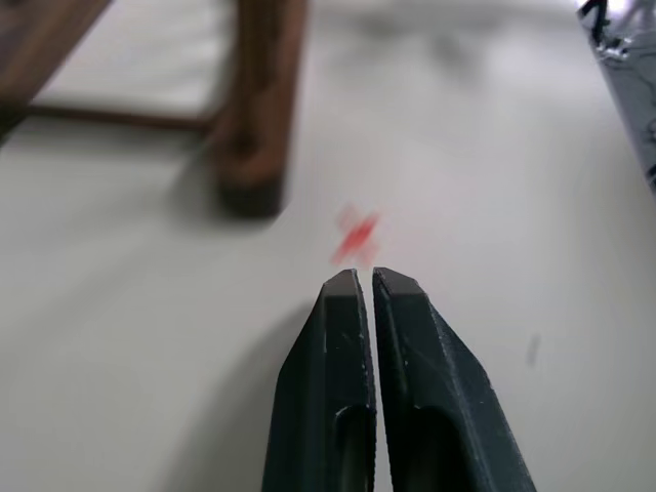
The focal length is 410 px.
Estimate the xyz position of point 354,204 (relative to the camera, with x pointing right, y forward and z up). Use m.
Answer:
(0.009, 0.136, 0.014)

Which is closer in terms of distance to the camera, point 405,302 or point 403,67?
point 405,302

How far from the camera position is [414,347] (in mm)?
68

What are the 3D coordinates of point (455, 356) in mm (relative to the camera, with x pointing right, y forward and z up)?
(22, 68, -19)

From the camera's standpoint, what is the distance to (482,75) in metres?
0.207

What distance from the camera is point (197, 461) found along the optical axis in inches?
3.34

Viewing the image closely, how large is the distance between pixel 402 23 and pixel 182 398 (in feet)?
0.758

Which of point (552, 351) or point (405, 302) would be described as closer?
point (405, 302)

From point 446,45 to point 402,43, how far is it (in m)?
0.027

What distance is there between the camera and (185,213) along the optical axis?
0.126m

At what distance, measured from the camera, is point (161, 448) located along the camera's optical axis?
8.5 cm

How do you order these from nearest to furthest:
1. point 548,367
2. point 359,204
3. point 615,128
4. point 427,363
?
point 427,363 → point 548,367 → point 359,204 → point 615,128

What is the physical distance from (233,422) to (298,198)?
72mm

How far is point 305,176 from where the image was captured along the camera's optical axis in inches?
5.56

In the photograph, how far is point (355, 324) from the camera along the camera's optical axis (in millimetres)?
71

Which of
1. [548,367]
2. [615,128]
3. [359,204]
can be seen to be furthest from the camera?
[615,128]

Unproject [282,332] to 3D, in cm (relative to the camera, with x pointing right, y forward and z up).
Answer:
(-1.2, 10.5, -2.2)

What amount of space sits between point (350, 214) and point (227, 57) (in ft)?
0.339

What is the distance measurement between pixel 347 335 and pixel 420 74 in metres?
0.169

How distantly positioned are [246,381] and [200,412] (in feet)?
0.040

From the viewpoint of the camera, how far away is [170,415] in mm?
90

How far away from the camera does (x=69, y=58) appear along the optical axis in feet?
0.544
